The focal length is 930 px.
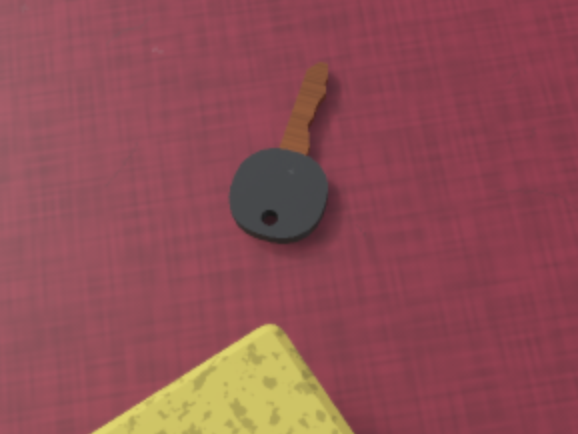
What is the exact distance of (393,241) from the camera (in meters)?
0.216

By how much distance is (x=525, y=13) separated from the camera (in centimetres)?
23.9

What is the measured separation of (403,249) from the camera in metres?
0.215

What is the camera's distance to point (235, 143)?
8.98 inches

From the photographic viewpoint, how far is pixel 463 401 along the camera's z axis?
7.87 inches

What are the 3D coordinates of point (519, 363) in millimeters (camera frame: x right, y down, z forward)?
(51, 32, 203)

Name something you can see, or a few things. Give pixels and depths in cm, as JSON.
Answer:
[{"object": "key", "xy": [285, 175], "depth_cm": 22.0}]

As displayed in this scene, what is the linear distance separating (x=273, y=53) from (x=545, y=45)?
2.67 inches

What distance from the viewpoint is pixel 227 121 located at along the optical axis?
231 millimetres

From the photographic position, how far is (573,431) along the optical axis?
0.643ft

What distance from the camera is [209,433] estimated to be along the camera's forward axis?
16.2cm

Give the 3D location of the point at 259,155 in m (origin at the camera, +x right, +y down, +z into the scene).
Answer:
(-0.007, -0.014, 0.222)
